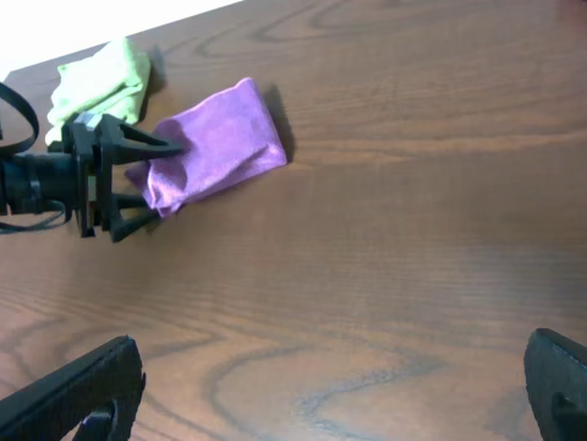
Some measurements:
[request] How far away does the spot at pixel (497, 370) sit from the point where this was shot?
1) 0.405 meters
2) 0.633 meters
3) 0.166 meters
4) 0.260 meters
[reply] 4) 0.260 meters
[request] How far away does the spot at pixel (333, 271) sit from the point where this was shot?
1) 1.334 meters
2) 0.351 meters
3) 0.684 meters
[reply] 2) 0.351 meters
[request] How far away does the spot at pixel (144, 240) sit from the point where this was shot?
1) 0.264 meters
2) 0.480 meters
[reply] 2) 0.480 meters
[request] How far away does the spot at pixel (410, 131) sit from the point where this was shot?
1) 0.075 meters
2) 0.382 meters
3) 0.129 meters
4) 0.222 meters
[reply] 2) 0.382 meters
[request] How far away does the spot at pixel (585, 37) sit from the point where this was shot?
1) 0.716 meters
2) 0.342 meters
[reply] 2) 0.342 meters
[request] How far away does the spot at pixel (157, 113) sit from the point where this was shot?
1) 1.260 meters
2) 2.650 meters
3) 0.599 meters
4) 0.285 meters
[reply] 3) 0.599 meters
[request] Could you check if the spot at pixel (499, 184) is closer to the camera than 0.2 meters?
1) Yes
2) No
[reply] 2) No
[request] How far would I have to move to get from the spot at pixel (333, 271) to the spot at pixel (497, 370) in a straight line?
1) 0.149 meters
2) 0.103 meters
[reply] 1) 0.149 meters
